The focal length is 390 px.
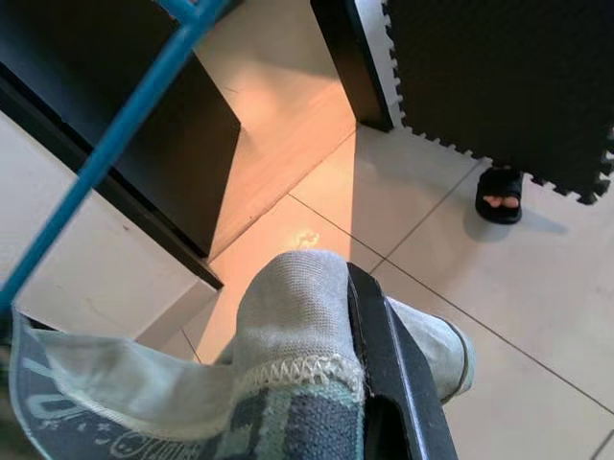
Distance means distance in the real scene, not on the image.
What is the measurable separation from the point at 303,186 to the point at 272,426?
1.287 metres

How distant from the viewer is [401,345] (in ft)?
0.244

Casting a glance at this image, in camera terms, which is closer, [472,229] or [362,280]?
[362,280]

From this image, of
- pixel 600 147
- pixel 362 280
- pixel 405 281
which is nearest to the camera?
pixel 362 280

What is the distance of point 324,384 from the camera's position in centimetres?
6.3

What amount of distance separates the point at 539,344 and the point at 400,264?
0.346 m

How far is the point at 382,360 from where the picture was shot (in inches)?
2.72

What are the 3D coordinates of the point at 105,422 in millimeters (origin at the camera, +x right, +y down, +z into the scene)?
(-81, 81, 156)

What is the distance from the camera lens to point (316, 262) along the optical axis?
0.296ft

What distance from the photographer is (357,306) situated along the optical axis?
3.16 inches

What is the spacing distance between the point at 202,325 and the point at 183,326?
0.250 feet

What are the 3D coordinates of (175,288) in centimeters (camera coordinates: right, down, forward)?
(-37.8, 19.2, 112.4)

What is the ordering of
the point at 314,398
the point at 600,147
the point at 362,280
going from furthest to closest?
the point at 600,147, the point at 362,280, the point at 314,398

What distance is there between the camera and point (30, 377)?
0.534 feet

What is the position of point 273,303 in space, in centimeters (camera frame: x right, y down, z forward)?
(-0.7, 1.7, 8.3)

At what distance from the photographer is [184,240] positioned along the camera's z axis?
3.859ft

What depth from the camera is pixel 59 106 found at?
2.919 ft

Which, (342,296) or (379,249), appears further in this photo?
(379,249)

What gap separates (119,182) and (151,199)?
0.344ft

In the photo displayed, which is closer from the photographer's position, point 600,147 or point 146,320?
point 600,147

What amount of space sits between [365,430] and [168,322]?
119.5 cm

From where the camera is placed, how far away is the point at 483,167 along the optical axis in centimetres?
106.6

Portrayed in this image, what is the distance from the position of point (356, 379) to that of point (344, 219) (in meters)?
1.103
